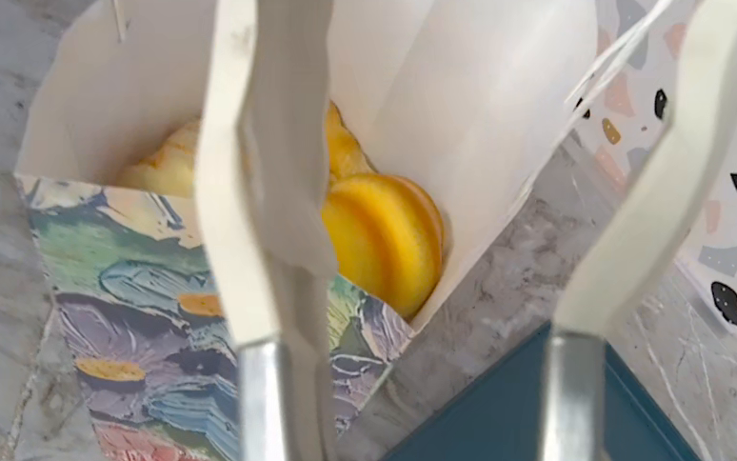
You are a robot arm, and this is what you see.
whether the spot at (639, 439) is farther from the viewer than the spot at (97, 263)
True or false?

true

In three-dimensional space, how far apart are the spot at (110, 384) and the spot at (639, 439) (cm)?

about 39.9cm

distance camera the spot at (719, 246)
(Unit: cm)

about 58.2cm

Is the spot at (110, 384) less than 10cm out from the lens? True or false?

false

